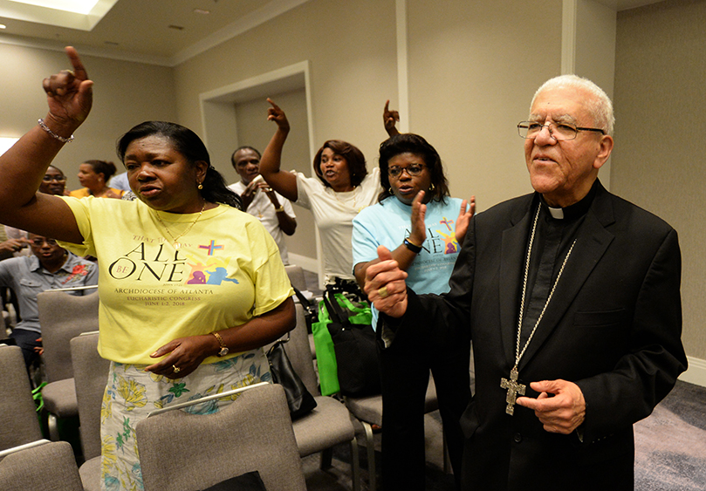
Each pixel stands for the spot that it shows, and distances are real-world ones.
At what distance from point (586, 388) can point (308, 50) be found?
493 cm

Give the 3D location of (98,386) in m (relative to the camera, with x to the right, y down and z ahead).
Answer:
(-0.97, 0.54, 1.73)

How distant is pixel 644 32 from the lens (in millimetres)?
2918

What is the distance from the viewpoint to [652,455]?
7.48ft

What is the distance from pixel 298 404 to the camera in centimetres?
185

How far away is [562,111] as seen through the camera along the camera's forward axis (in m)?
1.01

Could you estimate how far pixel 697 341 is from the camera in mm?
2967

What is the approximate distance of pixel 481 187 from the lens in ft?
11.8

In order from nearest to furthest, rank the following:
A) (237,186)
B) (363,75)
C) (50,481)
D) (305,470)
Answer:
1. (50,481)
2. (305,470)
3. (237,186)
4. (363,75)

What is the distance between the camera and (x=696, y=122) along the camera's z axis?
109 inches

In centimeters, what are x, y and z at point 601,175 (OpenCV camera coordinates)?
(166, -47, 304)

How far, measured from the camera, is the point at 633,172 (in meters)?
3.08

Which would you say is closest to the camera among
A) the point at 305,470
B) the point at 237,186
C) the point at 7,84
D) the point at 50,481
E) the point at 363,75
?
the point at 50,481

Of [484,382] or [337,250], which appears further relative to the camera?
[337,250]

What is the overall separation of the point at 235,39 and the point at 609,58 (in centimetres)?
483

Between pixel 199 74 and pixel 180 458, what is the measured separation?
23.5ft

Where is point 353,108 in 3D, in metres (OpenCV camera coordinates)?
(0.01, -1.41, 4.68)

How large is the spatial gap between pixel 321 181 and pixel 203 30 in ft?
15.9

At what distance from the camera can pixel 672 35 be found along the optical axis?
2.80 m

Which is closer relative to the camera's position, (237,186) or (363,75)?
(237,186)

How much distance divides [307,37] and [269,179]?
9.97 ft

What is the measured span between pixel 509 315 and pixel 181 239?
94 cm

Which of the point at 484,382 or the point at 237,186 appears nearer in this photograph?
the point at 484,382
